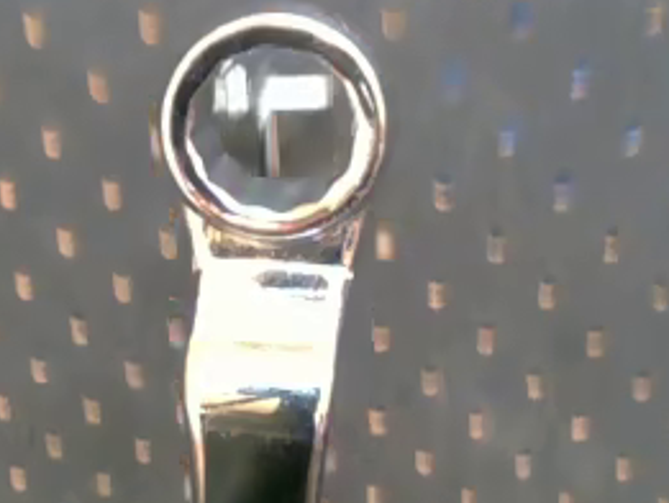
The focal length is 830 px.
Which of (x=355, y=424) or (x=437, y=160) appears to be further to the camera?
(x=355, y=424)

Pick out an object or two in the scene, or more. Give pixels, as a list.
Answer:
- shiny metal wrench [270, 296]

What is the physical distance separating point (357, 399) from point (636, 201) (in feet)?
0.273

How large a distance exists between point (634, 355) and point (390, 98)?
0.089 meters

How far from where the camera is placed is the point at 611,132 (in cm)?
18.8

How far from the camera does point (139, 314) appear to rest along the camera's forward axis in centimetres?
21.0

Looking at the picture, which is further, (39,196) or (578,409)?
(578,409)

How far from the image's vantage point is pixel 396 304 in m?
0.208

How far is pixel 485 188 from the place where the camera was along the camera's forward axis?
19.5cm

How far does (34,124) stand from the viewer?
0.188 metres

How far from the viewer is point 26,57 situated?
0.181 meters

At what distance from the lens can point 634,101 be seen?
0.185m

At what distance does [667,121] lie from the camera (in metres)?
0.187

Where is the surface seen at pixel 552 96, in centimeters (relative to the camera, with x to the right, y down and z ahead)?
(4.6, -3.3, 18.5)

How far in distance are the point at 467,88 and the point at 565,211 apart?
0.037m

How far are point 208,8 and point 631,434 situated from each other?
5.94 inches

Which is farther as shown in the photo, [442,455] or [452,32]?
[442,455]

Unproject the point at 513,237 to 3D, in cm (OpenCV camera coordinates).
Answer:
(4.1, -0.3, 20.0)
